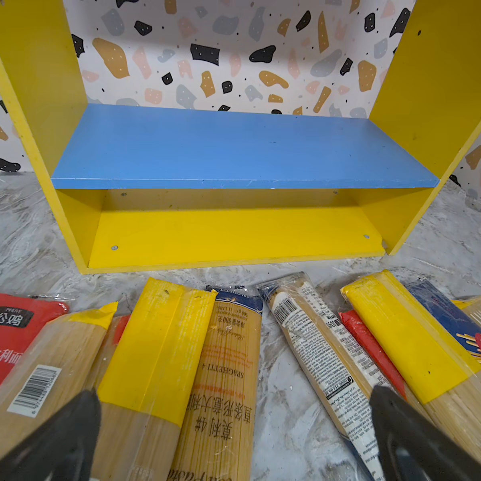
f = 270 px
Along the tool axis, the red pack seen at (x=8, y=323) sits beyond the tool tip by 16.9 centimeters.
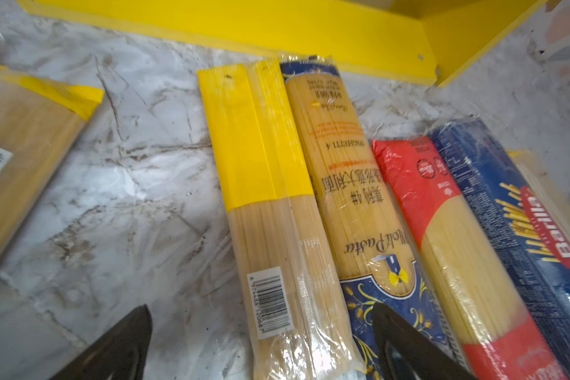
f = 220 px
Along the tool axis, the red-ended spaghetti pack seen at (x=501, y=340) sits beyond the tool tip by 4.7 centimeters.
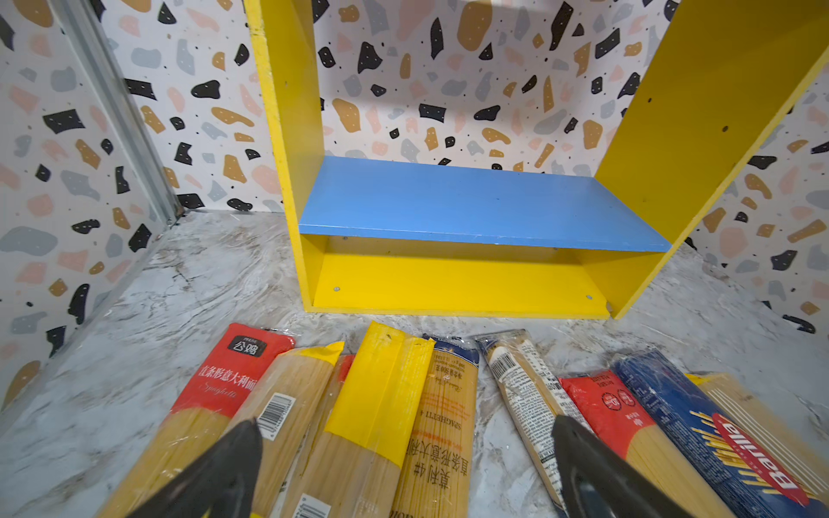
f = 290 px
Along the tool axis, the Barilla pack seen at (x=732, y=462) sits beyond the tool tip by 11.9 centimeters.
